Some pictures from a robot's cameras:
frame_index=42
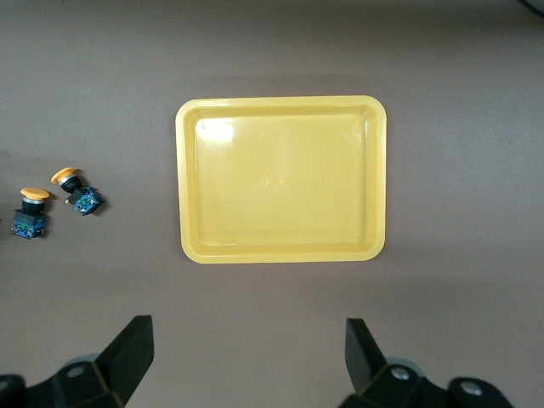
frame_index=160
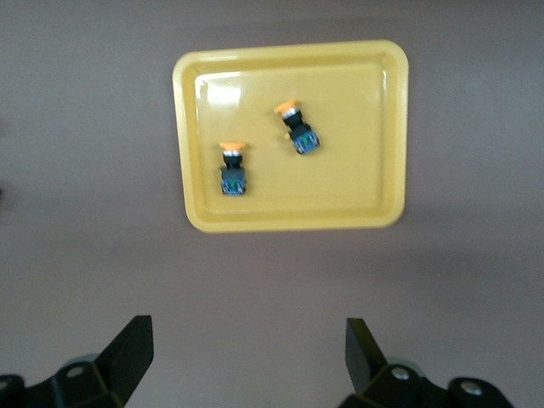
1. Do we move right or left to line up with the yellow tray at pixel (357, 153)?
Looks like right.
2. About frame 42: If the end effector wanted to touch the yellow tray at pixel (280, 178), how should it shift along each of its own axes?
It needs 0.026 meters to the right, 0.058 meters up and 0.400 meters forward.
